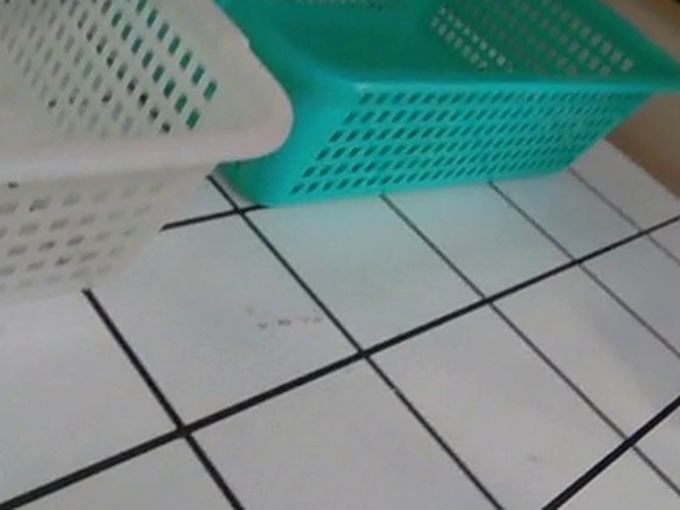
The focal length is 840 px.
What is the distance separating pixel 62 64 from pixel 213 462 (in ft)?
0.65

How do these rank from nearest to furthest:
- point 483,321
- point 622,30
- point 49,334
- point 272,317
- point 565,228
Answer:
point 49,334 < point 272,317 < point 483,321 < point 565,228 < point 622,30

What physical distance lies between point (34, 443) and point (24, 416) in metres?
0.01

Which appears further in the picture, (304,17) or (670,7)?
(670,7)

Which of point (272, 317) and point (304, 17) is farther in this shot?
point (304, 17)

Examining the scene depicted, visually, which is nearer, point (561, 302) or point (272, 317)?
point (272, 317)

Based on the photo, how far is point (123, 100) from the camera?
35.5cm

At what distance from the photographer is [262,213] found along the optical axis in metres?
0.43

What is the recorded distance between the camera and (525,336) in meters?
0.44

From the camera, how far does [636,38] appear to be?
57.5 centimetres

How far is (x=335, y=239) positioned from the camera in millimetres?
438

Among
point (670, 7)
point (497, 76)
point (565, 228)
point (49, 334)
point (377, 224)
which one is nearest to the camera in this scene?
point (49, 334)

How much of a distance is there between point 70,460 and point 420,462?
140 millimetres

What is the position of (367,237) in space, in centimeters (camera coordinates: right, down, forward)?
(1.5, -1.0, 45.0)

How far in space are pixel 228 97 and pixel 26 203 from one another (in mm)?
90

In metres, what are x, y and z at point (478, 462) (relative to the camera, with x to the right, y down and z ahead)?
(0.059, 0.088, 0.359)

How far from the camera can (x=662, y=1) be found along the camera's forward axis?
2.323ft

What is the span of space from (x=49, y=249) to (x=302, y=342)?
0.408 feet

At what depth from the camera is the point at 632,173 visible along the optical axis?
661mm

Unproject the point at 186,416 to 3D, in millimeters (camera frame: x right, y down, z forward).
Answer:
(-58, 60, 317)

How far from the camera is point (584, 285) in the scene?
50.3 centimetres

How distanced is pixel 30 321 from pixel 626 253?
391 mm

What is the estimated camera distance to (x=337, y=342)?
0.38m
